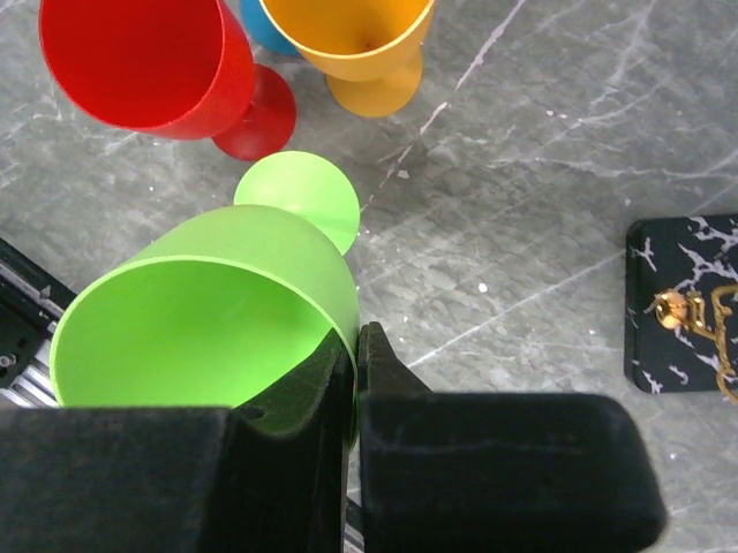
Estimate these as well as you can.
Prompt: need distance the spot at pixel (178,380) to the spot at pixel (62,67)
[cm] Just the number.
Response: 15.7

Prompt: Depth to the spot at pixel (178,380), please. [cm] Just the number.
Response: 15.6

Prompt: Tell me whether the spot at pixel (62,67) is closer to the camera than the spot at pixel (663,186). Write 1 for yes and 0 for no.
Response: 1

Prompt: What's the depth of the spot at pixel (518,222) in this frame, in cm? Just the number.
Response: 36.2

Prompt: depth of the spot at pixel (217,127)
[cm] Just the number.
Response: 23.7

